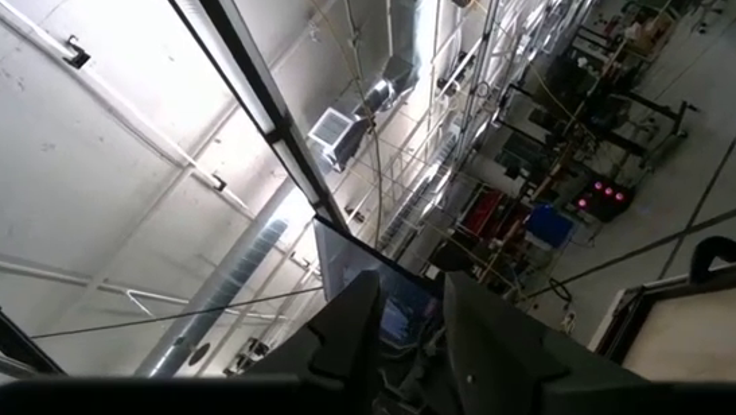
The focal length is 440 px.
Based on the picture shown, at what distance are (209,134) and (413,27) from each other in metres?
2.200

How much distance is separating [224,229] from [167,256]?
0.564 metres

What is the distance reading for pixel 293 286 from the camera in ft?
16.639

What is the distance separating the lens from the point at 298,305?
5280 mm

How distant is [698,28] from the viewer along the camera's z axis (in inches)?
201.92

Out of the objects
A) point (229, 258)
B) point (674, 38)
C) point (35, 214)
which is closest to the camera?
point (35, 214)

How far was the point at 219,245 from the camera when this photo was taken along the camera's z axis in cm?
388.7

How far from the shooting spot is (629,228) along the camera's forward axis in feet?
13.346

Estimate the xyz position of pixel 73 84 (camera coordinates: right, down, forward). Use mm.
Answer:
(-1457, -608, 2161)

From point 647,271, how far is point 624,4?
3749 millimetres

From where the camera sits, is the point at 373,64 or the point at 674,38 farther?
the point at 674,38

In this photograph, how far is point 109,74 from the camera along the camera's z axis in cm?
228.3

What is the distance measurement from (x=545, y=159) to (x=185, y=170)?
386.8 cm

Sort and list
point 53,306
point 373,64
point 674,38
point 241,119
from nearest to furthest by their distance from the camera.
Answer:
1. point 53,306
2. point 241,119
3. point 373,64
4. point 674,38

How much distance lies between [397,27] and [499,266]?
3.024 metres

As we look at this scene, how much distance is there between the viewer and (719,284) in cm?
57.0

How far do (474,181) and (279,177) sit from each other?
262.2 centimetres

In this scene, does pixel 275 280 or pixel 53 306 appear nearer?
pixel 53 306

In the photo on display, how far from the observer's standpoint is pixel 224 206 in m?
3.681

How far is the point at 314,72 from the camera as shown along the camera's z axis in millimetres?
3685

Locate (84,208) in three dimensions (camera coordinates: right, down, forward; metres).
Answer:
(-1.668, 0.004, 2.561)

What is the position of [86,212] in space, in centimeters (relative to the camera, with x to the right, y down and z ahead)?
(-167.1, 2.8, 258.8)

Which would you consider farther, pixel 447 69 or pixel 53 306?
pixel 447 69
